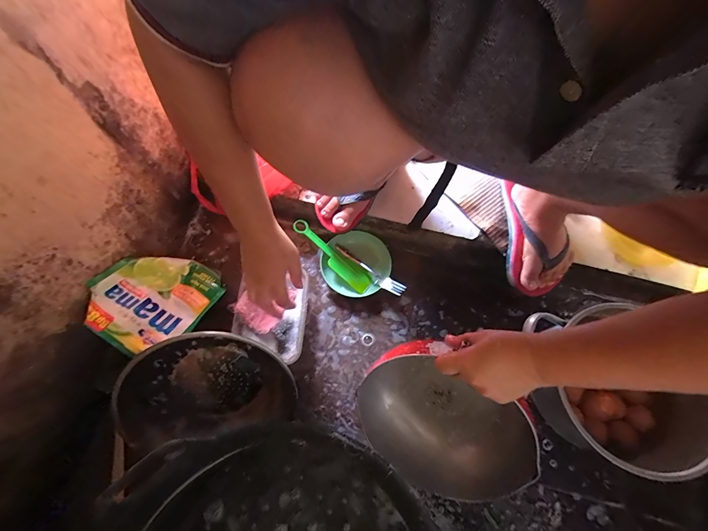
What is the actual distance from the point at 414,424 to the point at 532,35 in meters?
0.518

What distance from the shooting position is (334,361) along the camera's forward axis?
0.562 metres

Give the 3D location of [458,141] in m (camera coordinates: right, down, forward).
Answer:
(0.072, -0.085, 0.209)

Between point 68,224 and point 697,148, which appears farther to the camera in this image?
point 68,224

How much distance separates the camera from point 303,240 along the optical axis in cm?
69.7

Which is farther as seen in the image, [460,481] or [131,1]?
[460,481]

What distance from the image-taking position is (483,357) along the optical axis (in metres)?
0.335

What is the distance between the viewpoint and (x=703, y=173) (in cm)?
17.1

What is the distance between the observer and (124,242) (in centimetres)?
49.2

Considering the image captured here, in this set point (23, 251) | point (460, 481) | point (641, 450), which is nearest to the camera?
point (23, 251)

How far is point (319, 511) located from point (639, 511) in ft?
1.807

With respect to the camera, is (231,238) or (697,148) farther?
(231,238)

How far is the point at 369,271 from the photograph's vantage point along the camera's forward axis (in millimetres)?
616

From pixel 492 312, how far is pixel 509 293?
0.173 ft

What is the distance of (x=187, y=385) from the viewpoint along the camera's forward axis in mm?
485

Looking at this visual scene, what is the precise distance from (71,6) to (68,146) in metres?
0.153

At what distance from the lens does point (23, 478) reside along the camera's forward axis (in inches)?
16.06

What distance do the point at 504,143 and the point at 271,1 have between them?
0.173 m

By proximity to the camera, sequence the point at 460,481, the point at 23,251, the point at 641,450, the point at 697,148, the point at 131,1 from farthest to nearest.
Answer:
the point at 641,450 > the point at 460,481 > the point at 23,251 > the point at 131,1 > the point at 697,148

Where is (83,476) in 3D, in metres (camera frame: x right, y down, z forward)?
(-0.429, 0.334, 0.481)

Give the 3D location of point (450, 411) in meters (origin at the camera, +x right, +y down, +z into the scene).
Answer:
(0.159, 0.241, 0.500)

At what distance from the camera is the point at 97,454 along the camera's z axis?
501 mm

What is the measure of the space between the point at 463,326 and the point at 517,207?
0.818 feet
